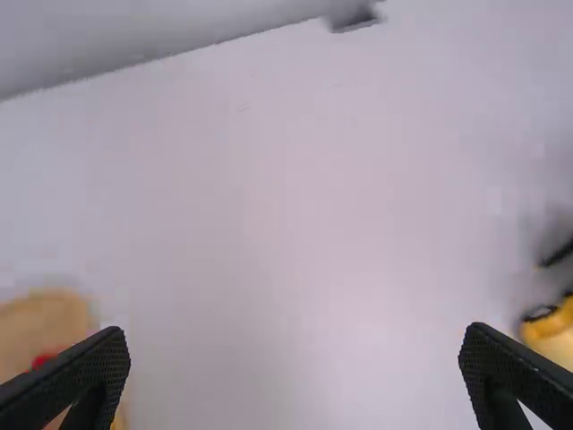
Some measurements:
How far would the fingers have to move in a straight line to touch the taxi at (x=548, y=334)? Approximately 26.9 centimeters.
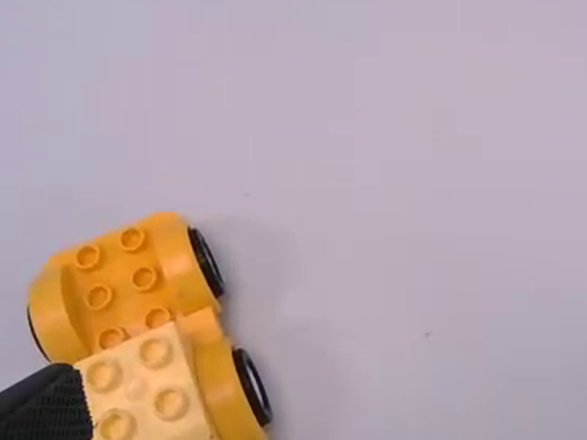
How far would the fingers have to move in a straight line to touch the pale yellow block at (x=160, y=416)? Approximately 10.8 centimeters.
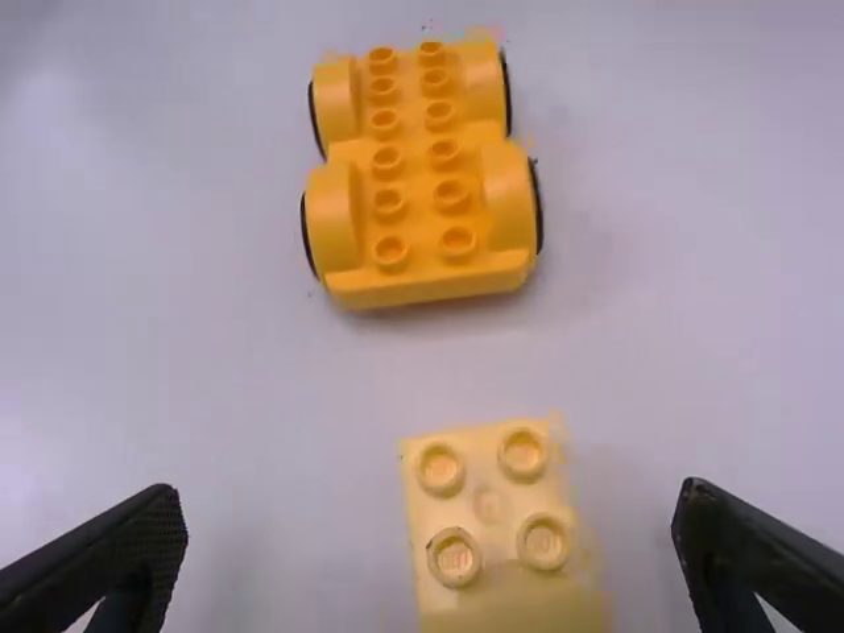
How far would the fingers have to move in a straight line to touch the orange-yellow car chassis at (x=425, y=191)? Approximately 8.0 centimeters.
